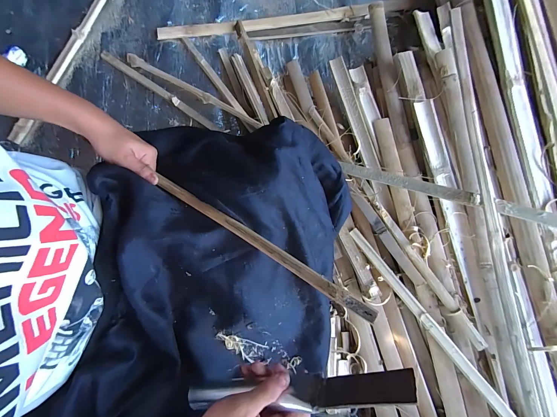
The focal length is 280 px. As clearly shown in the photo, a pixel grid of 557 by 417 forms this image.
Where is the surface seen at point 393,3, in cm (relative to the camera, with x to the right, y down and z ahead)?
(30.1, -53.8, 72.2)

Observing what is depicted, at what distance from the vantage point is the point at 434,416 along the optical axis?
1.407 ft

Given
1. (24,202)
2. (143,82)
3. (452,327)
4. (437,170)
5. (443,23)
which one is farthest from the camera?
(143,82)

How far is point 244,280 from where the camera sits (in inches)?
14.90

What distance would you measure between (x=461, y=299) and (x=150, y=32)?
85.9cm

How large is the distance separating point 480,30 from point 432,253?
46.1 centimetres

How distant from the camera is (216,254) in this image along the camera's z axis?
370 mm

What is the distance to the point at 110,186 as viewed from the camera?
365 millimetres

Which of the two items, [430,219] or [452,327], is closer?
[452,327]

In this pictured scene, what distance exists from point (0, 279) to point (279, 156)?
31.5 cm

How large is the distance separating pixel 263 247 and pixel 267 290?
0.100 m

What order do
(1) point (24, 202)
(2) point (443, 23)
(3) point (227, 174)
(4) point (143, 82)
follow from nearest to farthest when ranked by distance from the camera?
(1) point (24, 202)
(3) point (227, 174)
(2) point (443, 23)
(4) point (143, 82)

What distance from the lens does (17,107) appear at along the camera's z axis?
1.094 ft

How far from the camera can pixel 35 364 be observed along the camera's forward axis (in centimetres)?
26.1

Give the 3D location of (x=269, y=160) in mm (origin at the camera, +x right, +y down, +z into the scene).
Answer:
(-13, -69, 395)

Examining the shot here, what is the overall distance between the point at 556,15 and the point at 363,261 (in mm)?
598

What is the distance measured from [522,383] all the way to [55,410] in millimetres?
605

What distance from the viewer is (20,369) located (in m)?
0.243

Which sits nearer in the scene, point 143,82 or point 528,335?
point 528,335

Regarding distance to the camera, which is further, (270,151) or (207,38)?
(207,38)

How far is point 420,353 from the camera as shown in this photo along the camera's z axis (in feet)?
1.514

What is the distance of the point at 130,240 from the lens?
341 millimetres

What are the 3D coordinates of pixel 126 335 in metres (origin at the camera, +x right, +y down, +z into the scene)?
(-0.204, 0.171, 0.371)
